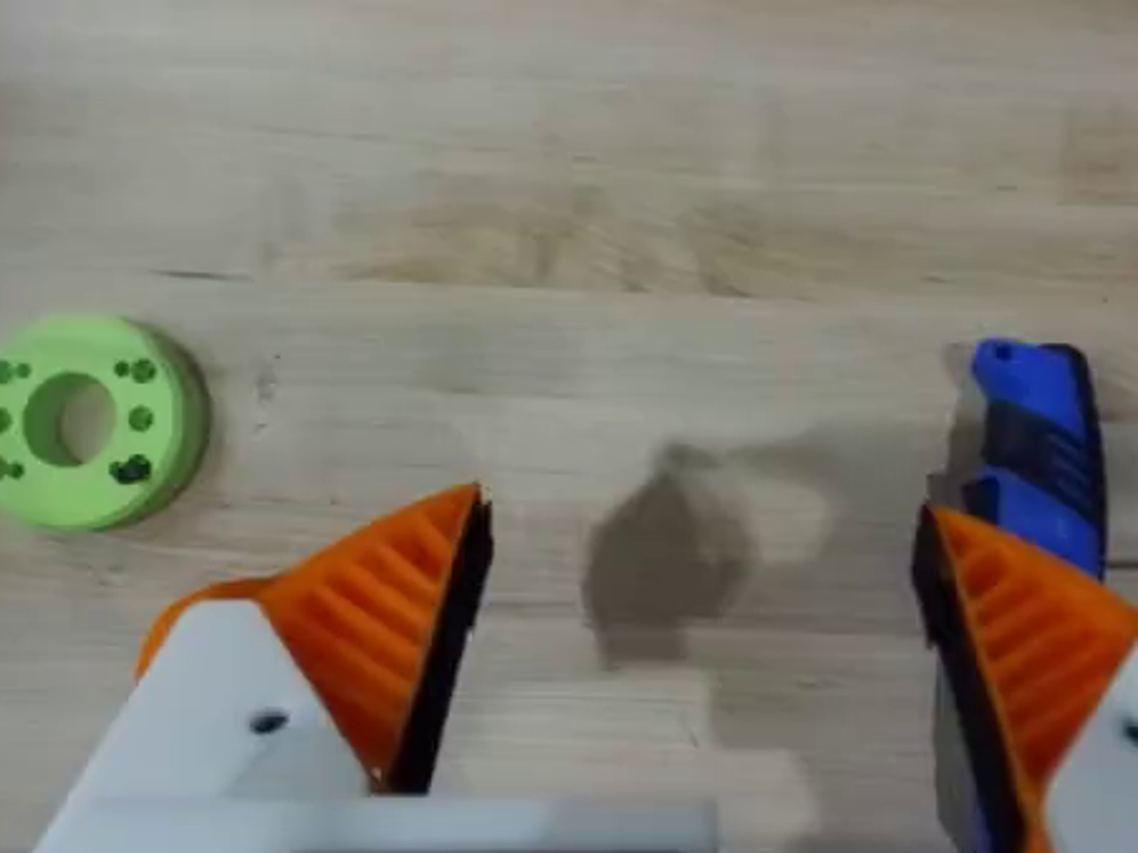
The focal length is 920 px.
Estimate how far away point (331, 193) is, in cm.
39.5
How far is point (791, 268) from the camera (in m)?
0.39
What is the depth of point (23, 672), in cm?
38.1
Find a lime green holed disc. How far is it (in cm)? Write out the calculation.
Position in the image: (82, 420)
Endpoints: (89, 316), (89, 528)
Span in the image = 528 - 316 = 212 px
Actual span ≈ 8.5 cm
Distance = focal length × actual span / span in the image = 920 × 8.5 / 212 = 36.9 cm
